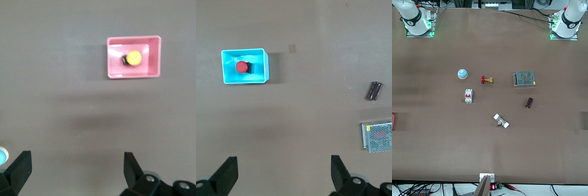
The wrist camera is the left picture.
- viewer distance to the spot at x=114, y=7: 480 millimetres
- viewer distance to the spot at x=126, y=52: 504 millimetres
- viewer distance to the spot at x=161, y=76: 524 millimetres
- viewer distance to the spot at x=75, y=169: 573 millimetres
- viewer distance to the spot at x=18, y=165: 116 millimetres
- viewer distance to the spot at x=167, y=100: 540 millimetres
